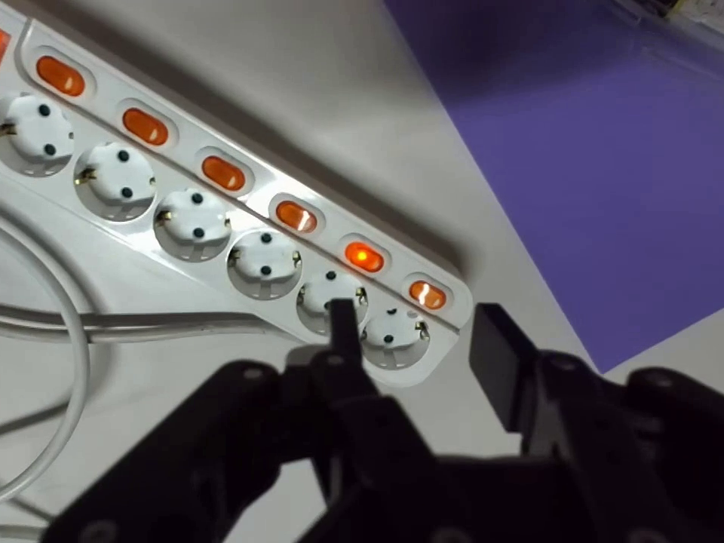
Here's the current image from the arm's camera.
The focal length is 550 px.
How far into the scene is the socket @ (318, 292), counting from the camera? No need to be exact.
0.31m
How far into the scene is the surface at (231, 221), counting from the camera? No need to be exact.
0.28m
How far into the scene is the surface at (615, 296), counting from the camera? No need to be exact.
0.36m
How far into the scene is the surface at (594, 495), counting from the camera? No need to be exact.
0.08m
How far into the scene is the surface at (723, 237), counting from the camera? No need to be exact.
0.36m
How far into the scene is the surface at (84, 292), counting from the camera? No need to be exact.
0.32m
